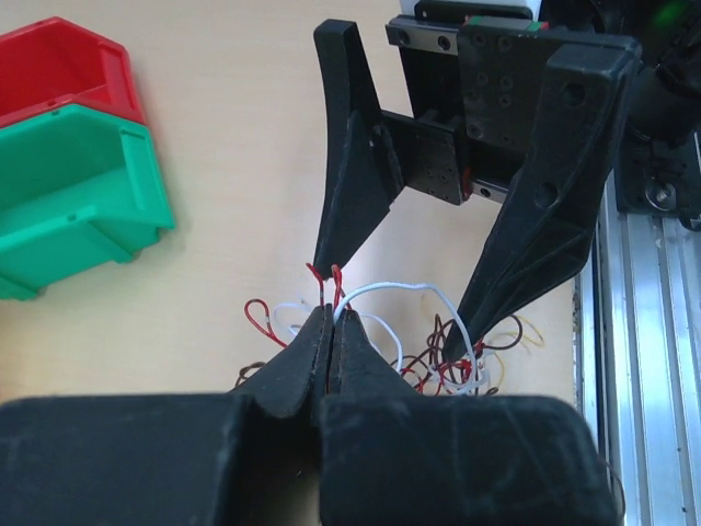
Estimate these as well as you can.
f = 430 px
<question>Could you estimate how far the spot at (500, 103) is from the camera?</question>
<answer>16.9 cm.</answer>
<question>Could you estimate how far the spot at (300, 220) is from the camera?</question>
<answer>39.7 cm.</answer>
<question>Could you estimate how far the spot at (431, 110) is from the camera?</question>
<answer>21.0 cm.</answer>
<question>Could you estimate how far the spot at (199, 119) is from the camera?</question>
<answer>45.0 cm.</answer>
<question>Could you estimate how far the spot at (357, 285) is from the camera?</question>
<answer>37.0 cm.</answer>
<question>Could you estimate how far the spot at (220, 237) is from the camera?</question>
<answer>39.6 cm.</answer>
